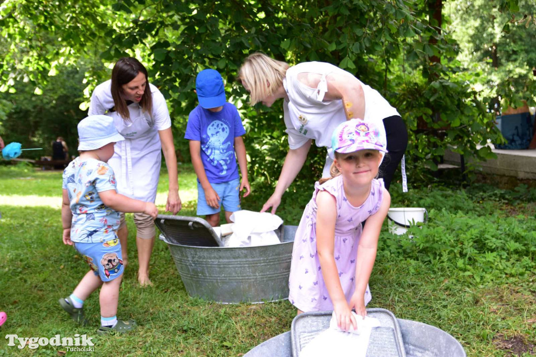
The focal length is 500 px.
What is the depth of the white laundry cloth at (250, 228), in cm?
333.6
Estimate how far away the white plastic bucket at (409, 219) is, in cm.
437.9
